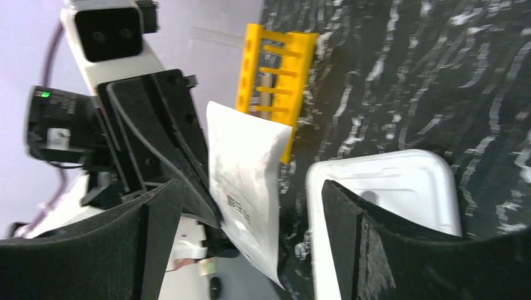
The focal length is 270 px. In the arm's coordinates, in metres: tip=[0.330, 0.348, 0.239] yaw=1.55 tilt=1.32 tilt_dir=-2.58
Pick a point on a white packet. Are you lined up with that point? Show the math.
White packet: pixel (247, 169)
Where the gripper would land if lowered vertically: (251, 184)
Gap right in the image: about 0.014 m
Gap up in the image: about 0.008 m
Image right, in the arm's axes = (cos(yaw), sin(yaw)) = (cos(1.55), sin(1.55)) = (0.021, 1.000)
Image up, in the arm's axes = (-sin(yaw), cos(yaw)) = (-1.000, 0.021)
Move = gap right * image right + gap up * image up = 0.014 * (0.021, 1.000) + 0.008 * (-1.000, 0.021) = (-0.008, 0.014) m
Target = tip + move = (0.330, 0.348) + (-0.008, 0.014) = (0.322, 0.362) m
Distance to move = sqrt((-0.008)^2 + 0.014^2) = 0.016 m
Lined up (within 0.02 m)? 0.016 < 0.02, so yes
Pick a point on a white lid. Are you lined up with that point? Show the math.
White lid: pixel (388, 187)
Where the gripper would land if lowered vertically: (251, 184)
Gap right in the image: about -0.086 m, ignoring height (the point only appears right of the landing spot because of the viewpoint)
Gap up in the image: about -0.014 m
Image right, in the arm's axes = (cos(yaw), sin(yaw)) = (cos(1.55), sin(1.55)) = (0.021, 1.000)
Image up, in the arm's axes = (-sin(yaw), cos(yaw)) = (-1.000, 0.021)
Move = gap right * image right + gap up * image up = -0.086 * (0.021, 1.000) + (-0.014) * (-1.000, 0.021) = (0.012, -0.086) m
Target = tip + move = (0.330, 0.348) + (0.012, -0.086) = (0.342, 0.262) m
Distance to move = sqrt(0.012^2 + (-0.086)^2) = 0.087 m
Lined up (within 0.02 m)? 0.087 >= 0.02, so no
